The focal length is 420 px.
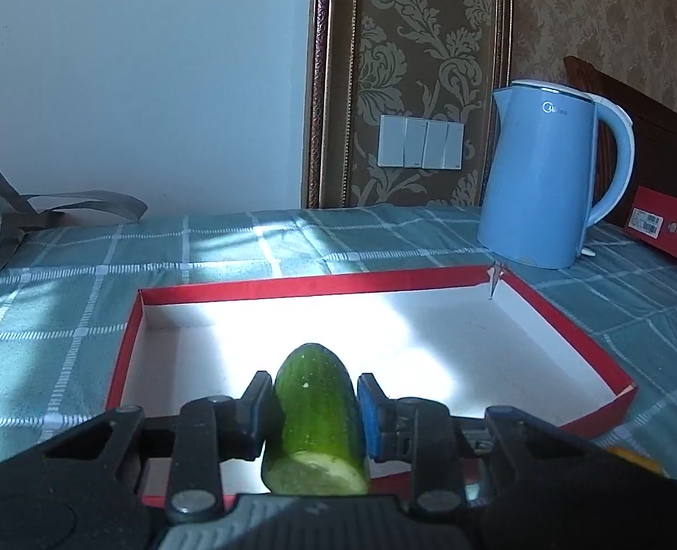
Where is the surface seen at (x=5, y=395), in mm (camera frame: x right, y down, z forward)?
(-220, 80, 206)

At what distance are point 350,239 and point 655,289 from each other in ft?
1.433

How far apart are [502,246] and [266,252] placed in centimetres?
29.8

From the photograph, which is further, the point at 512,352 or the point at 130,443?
the point at 512,352

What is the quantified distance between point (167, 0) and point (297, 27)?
0.216m

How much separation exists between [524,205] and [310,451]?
18.44 inches

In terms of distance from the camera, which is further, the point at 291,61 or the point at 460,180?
the point at 460,180

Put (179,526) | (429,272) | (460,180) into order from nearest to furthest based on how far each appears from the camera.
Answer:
1. (179,526)
2. (429,272)
3. (460,180)

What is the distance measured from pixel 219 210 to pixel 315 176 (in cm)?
17.1

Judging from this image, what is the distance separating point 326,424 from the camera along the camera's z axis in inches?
4.61

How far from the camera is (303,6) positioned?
56.3cm

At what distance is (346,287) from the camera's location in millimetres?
342

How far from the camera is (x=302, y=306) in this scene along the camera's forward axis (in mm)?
328

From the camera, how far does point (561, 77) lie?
83.0cm

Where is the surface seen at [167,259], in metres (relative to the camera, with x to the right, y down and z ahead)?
(-0.182, -0.017, 0.424)

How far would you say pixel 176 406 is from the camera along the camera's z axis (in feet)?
0.748

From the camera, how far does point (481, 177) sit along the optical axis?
79.3 centimetres

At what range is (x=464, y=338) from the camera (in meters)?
0.323

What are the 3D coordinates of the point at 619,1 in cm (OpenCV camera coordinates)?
(82.1, -78.1, 80.3)

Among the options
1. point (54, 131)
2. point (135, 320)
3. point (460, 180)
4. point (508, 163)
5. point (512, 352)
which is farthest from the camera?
point (460, 180)

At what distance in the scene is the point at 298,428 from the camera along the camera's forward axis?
115mm

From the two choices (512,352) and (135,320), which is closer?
(135,320)

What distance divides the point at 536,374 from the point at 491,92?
632 millimetres
